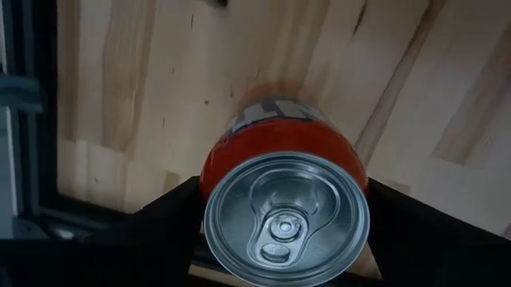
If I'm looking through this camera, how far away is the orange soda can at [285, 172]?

The orange soda can at [285, 172] sits 8.9cm from the camera.

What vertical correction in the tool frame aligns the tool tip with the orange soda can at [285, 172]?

In end-effector coordinates, the vertical delta from the gripper's pointing axis to the orange soda can at [285, 172] is 1.6cm up.

